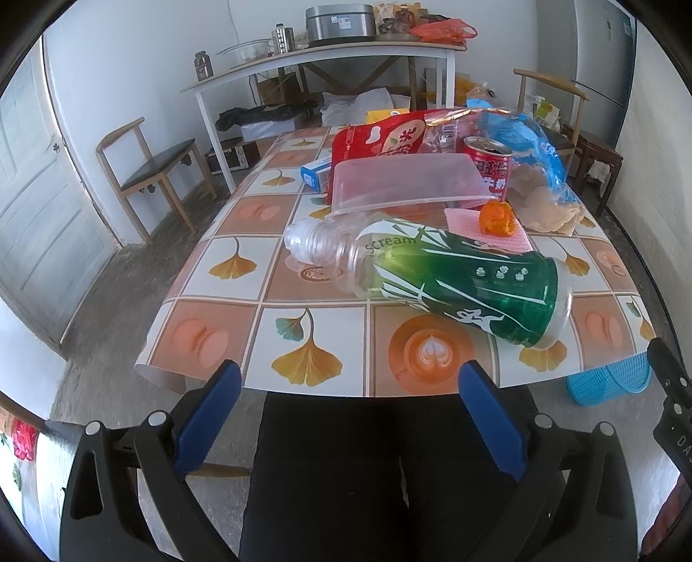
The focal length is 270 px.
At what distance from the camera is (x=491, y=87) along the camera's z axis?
4.484ft

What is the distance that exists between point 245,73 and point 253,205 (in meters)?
0.937

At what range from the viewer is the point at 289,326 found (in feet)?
0.711

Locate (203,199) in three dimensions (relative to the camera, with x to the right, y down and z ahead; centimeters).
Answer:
(-90.5, -58.3, 144.2)

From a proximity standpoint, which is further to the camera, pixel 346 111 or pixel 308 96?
pixel 308 96

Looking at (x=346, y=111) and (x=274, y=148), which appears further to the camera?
(x=346, y=111)

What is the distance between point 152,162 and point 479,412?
1.623m

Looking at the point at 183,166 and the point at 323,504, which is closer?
the point at 323,504

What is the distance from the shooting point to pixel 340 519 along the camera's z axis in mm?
153

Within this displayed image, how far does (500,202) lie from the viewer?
0.663 feet

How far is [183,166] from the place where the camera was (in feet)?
4.524

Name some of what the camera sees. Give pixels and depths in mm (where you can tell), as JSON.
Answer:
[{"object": "clear plastic container", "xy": [407, 182]}, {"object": "pink cloth", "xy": [465, 222], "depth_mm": 230}]

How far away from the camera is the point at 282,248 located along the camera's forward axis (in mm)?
283

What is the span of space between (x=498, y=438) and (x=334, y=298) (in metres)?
0.179

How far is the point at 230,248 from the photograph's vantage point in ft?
0.944

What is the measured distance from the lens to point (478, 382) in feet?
0.298

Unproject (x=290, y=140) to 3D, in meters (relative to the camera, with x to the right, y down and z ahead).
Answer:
(-0.131, -0.359, 0.551)

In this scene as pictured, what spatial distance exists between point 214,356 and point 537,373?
0.265 meters
